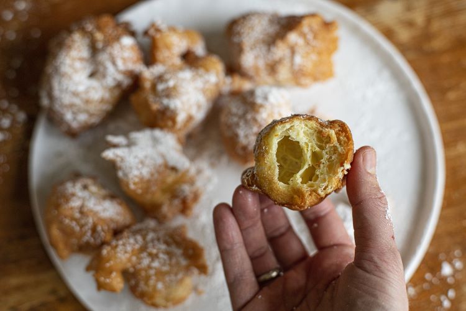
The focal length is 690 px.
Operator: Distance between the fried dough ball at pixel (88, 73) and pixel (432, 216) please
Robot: 0.222 metres
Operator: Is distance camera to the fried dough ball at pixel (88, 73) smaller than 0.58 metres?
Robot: yep
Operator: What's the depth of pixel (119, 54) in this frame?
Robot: 0.406 metres
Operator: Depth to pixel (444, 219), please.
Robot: 0.423 metres
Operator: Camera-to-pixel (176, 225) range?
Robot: 0.414 metres
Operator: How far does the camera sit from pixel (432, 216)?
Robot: 0.405 metres
